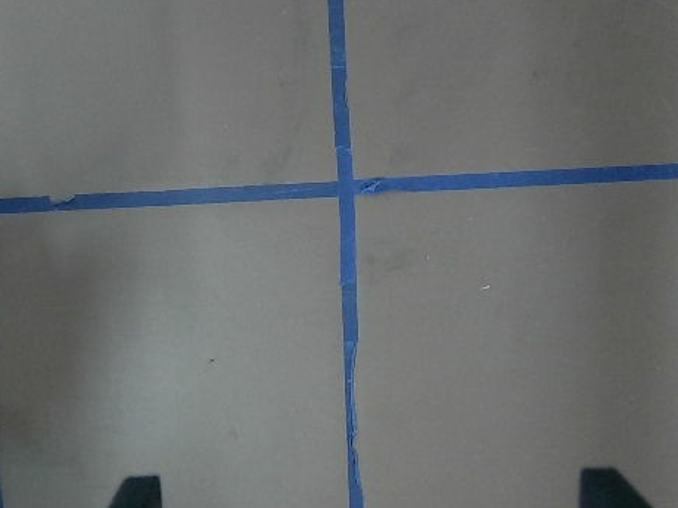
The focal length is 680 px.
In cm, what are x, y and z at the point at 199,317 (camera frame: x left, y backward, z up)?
(9.1, -44.6, -4.1)

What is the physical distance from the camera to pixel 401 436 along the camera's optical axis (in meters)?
0.46

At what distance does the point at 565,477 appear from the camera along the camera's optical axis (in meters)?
0.47

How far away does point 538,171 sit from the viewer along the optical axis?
17.45 inches

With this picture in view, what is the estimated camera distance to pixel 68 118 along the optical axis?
0.42 meters

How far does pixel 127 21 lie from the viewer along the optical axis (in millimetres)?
418

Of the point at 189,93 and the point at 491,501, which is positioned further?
the point at 491,501

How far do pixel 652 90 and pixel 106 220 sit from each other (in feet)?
1.17

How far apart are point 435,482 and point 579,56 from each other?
294 millimetres

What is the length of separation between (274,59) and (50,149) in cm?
15.3

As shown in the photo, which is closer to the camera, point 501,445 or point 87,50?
point 87,50

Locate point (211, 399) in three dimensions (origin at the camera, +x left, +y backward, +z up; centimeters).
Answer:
(8.5, -45.4, -9.7)

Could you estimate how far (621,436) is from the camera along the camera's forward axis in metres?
0.47

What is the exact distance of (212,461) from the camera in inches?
18.09

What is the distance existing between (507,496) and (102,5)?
0.42 meters

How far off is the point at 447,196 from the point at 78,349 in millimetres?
260

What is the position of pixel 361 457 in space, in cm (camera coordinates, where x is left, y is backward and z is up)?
(-1.5, -46.4, -13.7)

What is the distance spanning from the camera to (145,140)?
0.43 meters

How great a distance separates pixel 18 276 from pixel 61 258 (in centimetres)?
3.0

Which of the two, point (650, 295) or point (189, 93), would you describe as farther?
point (650, 295)

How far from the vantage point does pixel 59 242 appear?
43.5cm
